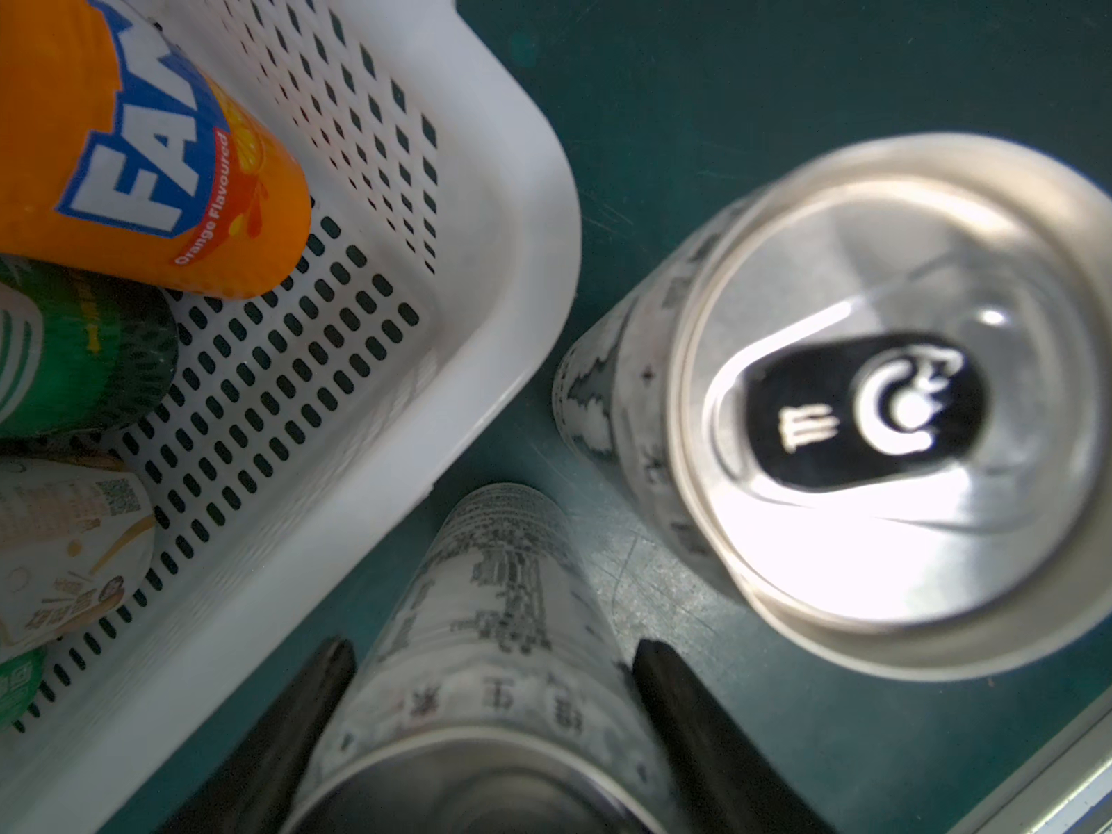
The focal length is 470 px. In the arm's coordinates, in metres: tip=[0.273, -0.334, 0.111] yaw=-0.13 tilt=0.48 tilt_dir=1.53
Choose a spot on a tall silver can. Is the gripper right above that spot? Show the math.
Tall silver can: at (486, 731)
Where the gripper would land: (507, 535)
Error right in the image ~ 0.001 m
Error up in the image ~ 0.015 m (measured in the arm's xy plane; from this camera angle, the point appears below the landing spot)
Image right, in the arm's axes = (cos(yaw), sin(yaw)) = (cos(-0.13), sin(-0.13)) = (0.992, -0.130)
Image up, in the arm's axes = (-sin(yaw), cos(yaw)) = (0.130, 0.992)
Move = error right * image right + error up * image up = 0.001 * (0.992, -0.130) + 0.015 * (0.130, 0.992) = (0.003, 0.015) m
Goal = tip + move = (0.273, -0.334) + (0.003, 0.015) = (0.276, -0.319) m
Distance to move = sqrt(0.003**2 + 0.015**2) = 0.015 m
Lined up (within 0.02 m)? 0.015 < 0.02, so yes
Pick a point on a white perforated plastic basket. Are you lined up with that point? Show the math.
White perforated plastic basket: at (342, 380)
Where the gripper would land: (507, 535)
Error right in the image ~ -0.069 m
Error up in the image ~ 0.061 m
Image right, in the arm's axes = (cos(yaw), sin(yaw)) = (cos(-0.13), sin(-0.13)) = (0.992, -0.130)
Image up, in the arm's axes = (-sin(yaw), cos(yaw)) = (0.130, 0.992)
Move = error right * image right + error up * image up = -0.069 * (0.992, -0.130) + 0.061 * (0.130, 0.992) = (-0.061, 0.069) m
Goal = tip + move = (0.273, -0.334) + (-0.061, 0.069) = (0.212, -0.265) m
Distance to move = sqrt((-0.061)**2 + 0.069**2) = 0.092 m
Lined up (within 0.02 m)? 0.092 >= 0.02, so no
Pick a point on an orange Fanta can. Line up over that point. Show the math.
Orange Fanta can: at (37, 131)
Where the gripper would land: (507, 535)
Error right in the image ~ -0.088 m
Error up in the image ~ 0.099 m
Image right, in the arm's axes = (cos(yaw), sin(yaw)) = (cos(-0.13), sin(-0.13)) = (0.992, -0.130)
Image up, in the arm's axes = (-sin(yaw), cos(yaw)) = (0.130, 0.992)
Move = error right * image right + error up * image up = -0.088 * (0.992, -0.130) + 0.099 * (0.130, 0.992) = (-0.074, 0.110) m
Goal = tip + move = (0.273, -0.334) + (-0.074, 0.110) = (0.199, -0.224) m
Distance to move = sqrt((-0.074)**2 + 0.110**2) = 0.133 m
Already lined up (within 0.02 m)? 0.133 >= 0.02, so no
